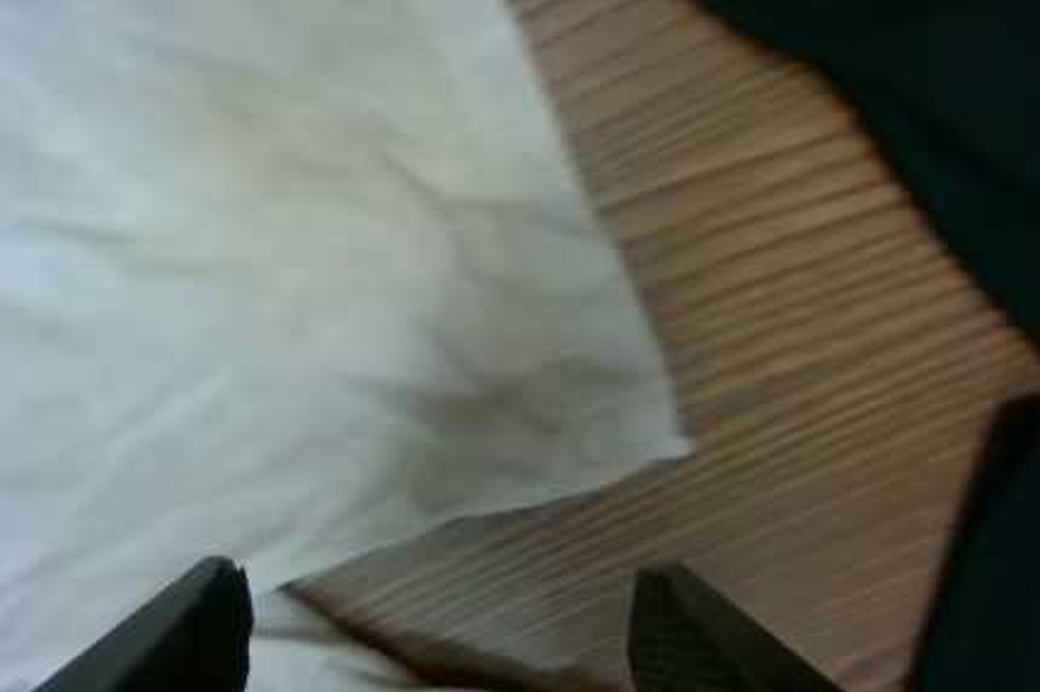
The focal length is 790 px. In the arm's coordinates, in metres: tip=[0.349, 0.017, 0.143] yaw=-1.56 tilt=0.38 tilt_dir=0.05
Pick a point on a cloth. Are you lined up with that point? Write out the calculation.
Cloth: pixel (151, 293)
Going straight down, the gripper lands at: (446, 403)
Offset right in the picture ≈ -0.094 m
Offset up in the picture ≈ 0.034 m
Picture right, in the arm's axes = (cos(yaw), sin(yaw)) = (cos(-1.56), sin(-1.56)) = (0.011, -1.000)
Picture up, in the arm's axes = (-sin(yaw), cos(yaw)) = (1.000, 0.011)
Move = offset right * picture right + offset up * picture up = -0.094 * (0.011, -1.000) + 0.034 * (1.000, 0.011) = (0.033, 0.094) m
Goal = tip + move = (0.349, 0.017) + (0.033, 0.094) = (0.382, 0.111) m
Length of the move = sqrt(0.033^2 + 0.094^2) = 0.100 m
Lined up (within 0.02 m)? 0.100 >= 0.02, so no
